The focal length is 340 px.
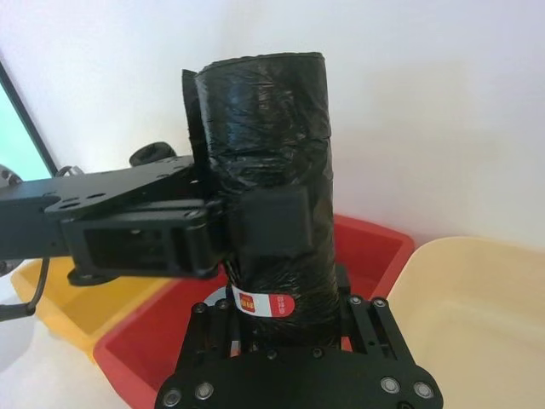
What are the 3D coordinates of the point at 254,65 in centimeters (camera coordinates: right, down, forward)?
(-0.6, -4.3, 10.3)

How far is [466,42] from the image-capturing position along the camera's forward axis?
230 millimetres

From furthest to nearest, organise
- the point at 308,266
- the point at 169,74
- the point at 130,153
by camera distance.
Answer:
the point at 130,153, the point at 169,74, the point at 308,266

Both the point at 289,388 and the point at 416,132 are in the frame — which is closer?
the point at 289,388

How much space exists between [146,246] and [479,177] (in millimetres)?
274

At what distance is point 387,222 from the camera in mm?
346

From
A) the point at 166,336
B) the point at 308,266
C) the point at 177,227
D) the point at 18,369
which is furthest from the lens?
the point at 18,369

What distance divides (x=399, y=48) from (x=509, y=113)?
93mm

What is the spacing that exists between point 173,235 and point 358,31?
25.3 cm

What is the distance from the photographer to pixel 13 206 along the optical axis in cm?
11.7

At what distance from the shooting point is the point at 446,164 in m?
0.282

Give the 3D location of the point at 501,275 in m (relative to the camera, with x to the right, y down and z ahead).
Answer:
(0.198, 0.062, 0.289)

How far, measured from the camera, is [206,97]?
110 millimetres

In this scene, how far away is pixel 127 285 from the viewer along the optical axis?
42.1 centimetres

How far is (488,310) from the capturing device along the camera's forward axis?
0.305 m

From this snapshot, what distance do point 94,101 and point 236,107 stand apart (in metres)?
0.570

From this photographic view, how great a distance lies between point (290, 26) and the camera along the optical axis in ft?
0.983

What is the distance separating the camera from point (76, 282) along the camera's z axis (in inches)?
4.03

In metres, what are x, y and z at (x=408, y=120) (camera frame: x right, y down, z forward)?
(0.114, -0.071, 0.282)

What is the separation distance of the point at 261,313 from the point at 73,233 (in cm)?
7.5

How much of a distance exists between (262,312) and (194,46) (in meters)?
0.338

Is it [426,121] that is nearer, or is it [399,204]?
[426,121]

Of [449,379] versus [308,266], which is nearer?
[308,266]
